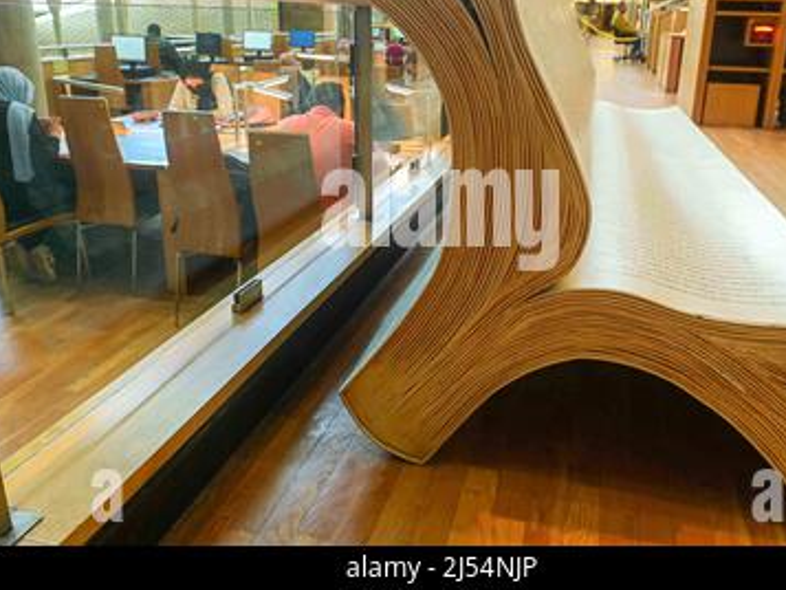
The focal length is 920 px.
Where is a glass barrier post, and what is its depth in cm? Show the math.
Location: (364, 104)
Endpoints: (362, 7), (368, 221)
Apparent size = sqrt((368 - 362)**2 + (221 - 7)**2) = 214 px
Physical size ~ 80.0 cm
Depth = focal length * physical size / apparent size = 920 * 80.0 / 214 = 343.9 cm
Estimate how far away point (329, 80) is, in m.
3.62
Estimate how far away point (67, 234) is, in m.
3.61
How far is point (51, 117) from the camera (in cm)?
359.0
